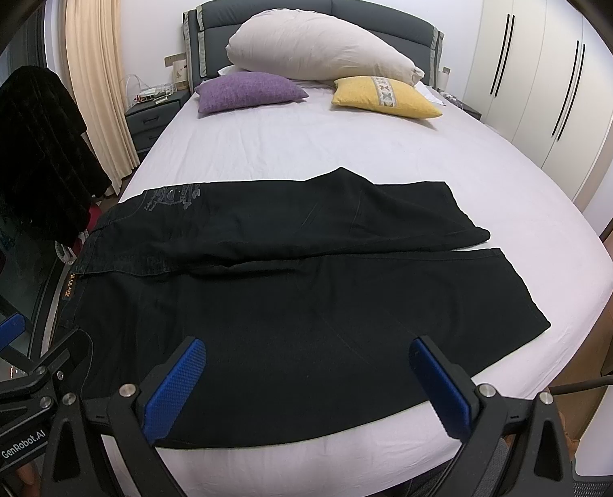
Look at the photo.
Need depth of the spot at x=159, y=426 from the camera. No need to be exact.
Around 0.06m.
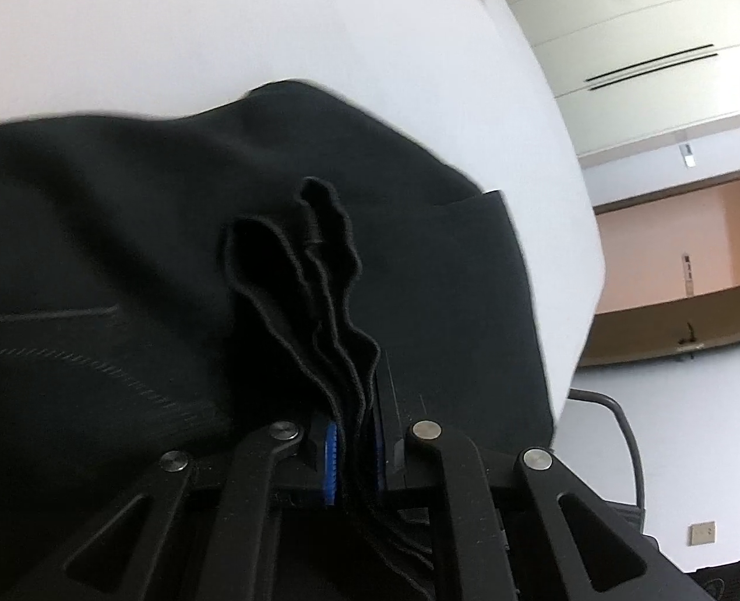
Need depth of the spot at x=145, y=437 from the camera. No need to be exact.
Around 0.09m.
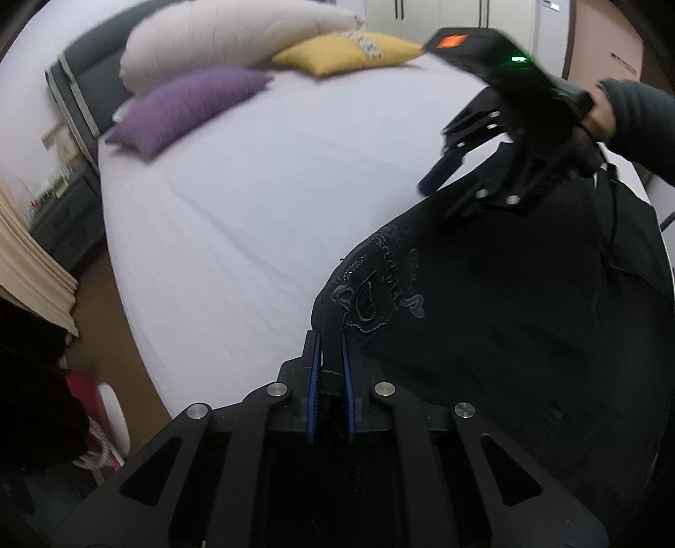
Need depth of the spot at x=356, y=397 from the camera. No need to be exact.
Around 0.08m.
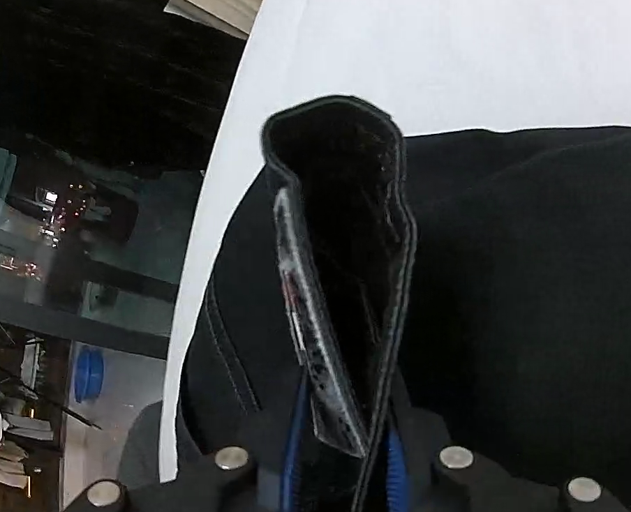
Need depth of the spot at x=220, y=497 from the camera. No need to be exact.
Around 0.07m.
